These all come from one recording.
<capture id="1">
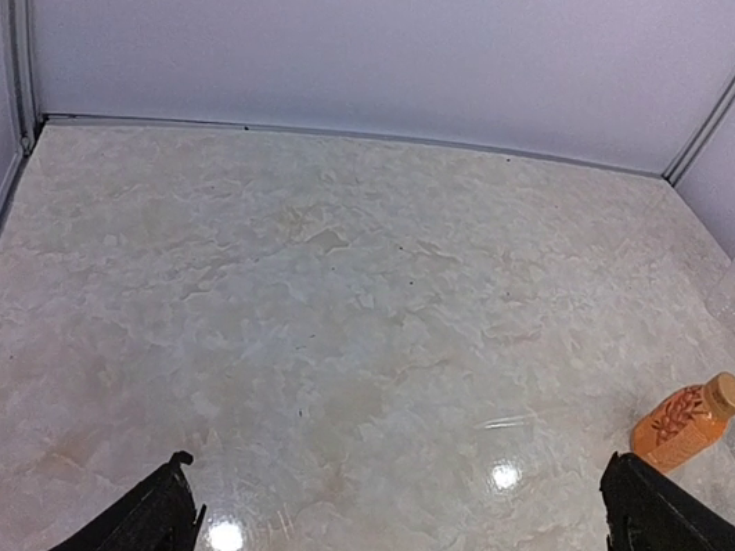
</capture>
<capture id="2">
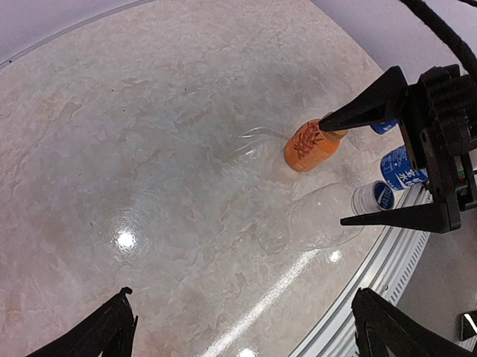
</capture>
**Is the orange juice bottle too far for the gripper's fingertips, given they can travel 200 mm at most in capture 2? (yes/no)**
Yes.

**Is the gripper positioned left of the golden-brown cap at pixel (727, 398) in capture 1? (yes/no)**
Yes.

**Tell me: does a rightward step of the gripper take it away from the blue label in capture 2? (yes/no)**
No.

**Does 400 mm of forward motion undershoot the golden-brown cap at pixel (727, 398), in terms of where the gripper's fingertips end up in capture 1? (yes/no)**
No.

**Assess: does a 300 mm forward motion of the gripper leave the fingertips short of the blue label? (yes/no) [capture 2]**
No.

